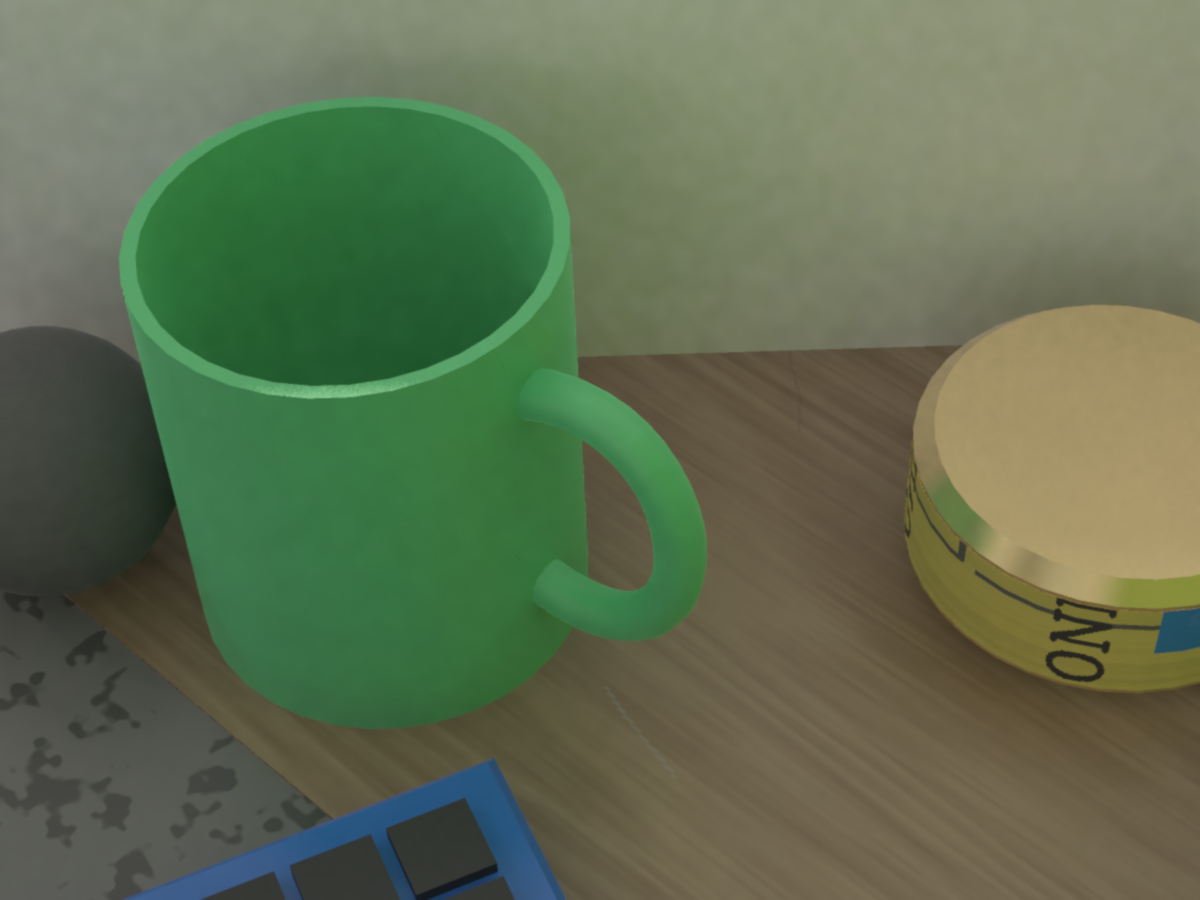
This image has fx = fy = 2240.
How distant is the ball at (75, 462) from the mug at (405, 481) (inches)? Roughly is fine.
Looks like 3 inches.
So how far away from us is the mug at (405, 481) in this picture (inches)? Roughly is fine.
16 inches, roughly.
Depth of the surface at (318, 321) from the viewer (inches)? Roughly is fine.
That's 19 inches.
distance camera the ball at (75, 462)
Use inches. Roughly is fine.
Estimated at 18 inches.
